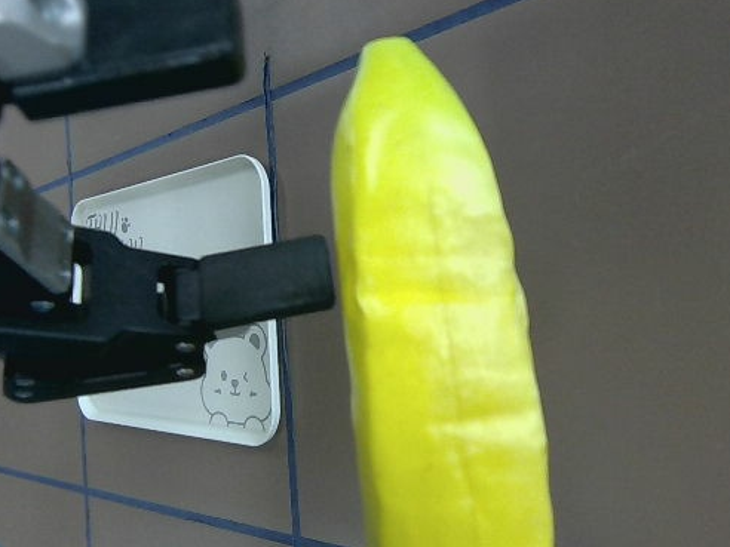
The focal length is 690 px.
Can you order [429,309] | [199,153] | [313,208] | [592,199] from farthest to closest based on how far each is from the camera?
[199,153]
[313,208]
[592,199]
[429,309]

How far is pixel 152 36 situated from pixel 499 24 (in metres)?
0.350

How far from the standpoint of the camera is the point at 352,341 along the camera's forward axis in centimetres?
12.3

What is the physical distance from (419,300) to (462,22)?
16.12 inches

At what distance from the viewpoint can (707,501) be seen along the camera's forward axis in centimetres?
37.1

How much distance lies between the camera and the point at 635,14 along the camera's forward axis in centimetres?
39.6

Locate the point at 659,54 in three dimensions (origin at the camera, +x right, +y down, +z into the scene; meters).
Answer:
(0.169, -0.126, 0.386)

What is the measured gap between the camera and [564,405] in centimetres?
43.0

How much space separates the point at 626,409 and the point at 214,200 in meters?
0.442

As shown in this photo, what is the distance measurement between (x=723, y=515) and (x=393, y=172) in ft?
1.121

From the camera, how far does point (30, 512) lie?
0.999 m

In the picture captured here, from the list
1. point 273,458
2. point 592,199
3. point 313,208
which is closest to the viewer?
point 592,199

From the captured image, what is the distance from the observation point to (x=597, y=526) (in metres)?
0.415

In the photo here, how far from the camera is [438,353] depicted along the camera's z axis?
0.383 feet

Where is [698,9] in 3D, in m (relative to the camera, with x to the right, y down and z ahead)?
(0.185, -0.147, 0.371)

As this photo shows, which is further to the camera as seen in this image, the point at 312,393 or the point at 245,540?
the point at 245,540

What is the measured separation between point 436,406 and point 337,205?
43mm

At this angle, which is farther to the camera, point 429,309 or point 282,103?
point 282,103

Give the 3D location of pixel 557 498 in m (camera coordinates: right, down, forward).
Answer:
(0.123, 0.145, 0.434)

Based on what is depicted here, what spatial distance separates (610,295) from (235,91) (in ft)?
1.368

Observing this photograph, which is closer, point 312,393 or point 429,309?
point 429,309

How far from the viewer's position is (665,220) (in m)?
0.385

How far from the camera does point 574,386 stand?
425 mm
